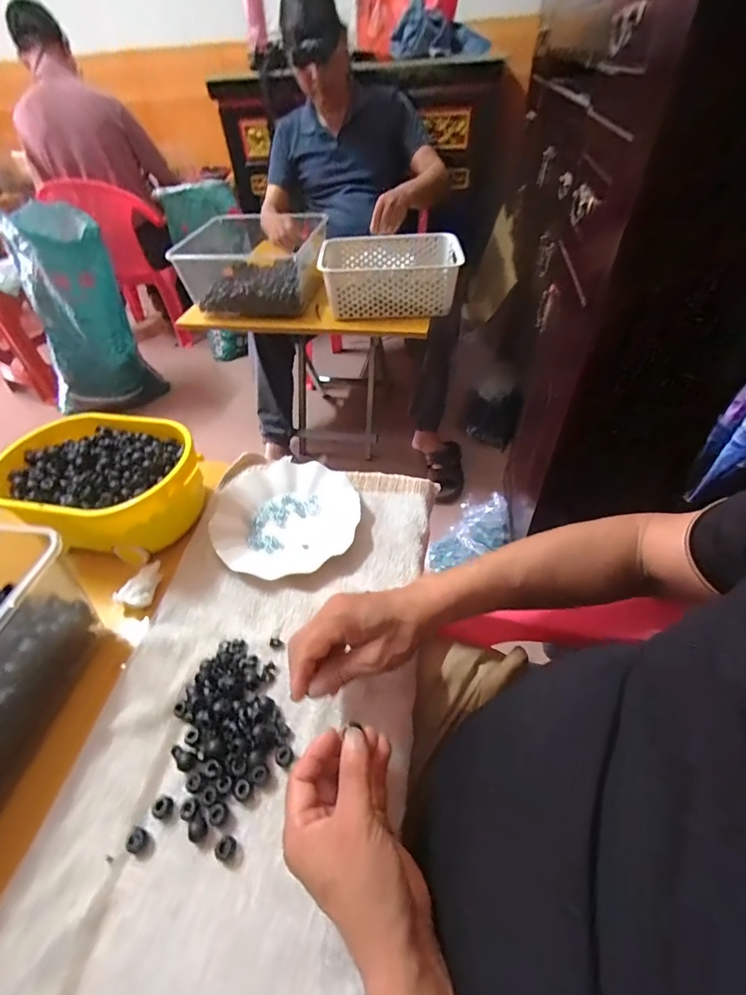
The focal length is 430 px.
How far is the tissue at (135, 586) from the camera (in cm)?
48.2
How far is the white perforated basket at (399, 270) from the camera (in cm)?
98.6
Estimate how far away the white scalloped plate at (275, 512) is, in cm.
54.8
